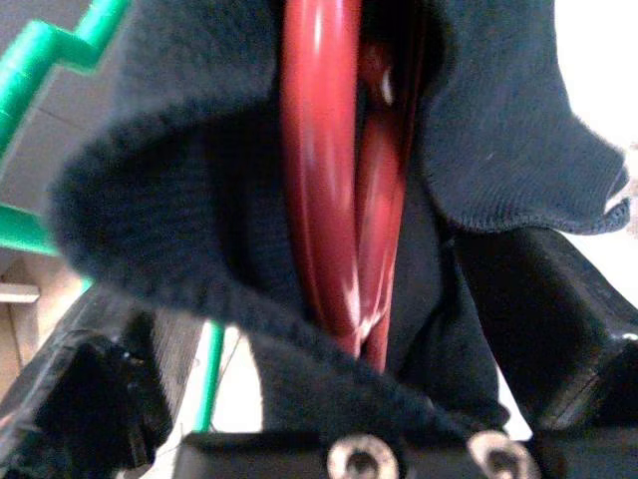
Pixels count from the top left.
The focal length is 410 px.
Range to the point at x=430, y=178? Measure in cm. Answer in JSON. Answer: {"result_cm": 7.2}
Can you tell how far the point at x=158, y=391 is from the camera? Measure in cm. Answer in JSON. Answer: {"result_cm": 6.2}
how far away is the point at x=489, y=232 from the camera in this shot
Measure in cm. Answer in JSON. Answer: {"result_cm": 7.5}
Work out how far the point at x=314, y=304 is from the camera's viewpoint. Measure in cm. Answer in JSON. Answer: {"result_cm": 6.3}
